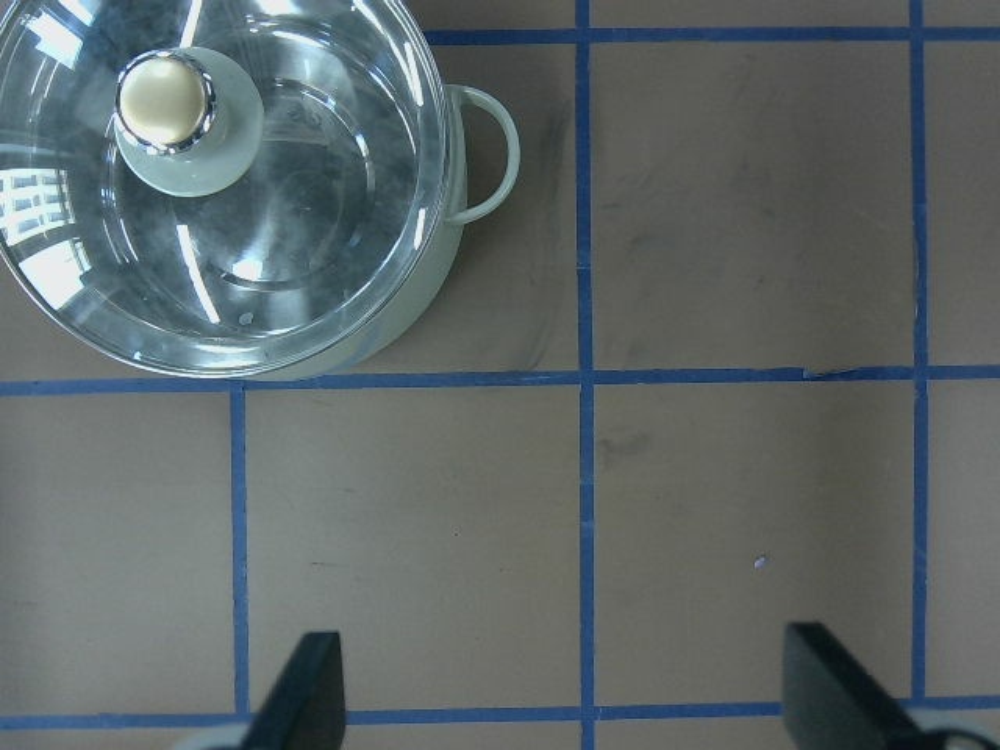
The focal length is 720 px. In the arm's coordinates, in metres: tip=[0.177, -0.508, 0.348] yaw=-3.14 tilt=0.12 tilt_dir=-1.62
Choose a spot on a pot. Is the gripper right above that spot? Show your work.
Pot: at (235, 172)
Going straight down, the gripper lands at: (520, 473)
Error right in the image ≈ -0.134 m
Error up in the image ≈ 0.159 m
Image right, in the arm's axes = (cos(yaw), sin(yaw)) = (cos(-3.14), sin(-3.14)) = (-1.000, -0.002)
Image up, in the arm's axes = (-sin(yaw), cos(yaw)) = (0.002, -1.000)
Move = error right × image right + error up × image up = -0.134 × (-1.000, -0.002) + 0.159 × (0.002, -1.000) = (0.134, -0.159) m
Target = tip + move = (0.177, -0.508) + (0.134, -0.159) = (0.311, -0.667) m
Distance to move = √(0.134² + (-0.159)²) = 0.208 m
Lined up (within 0.02 m)? 0.208 ≥ 0.02, so no
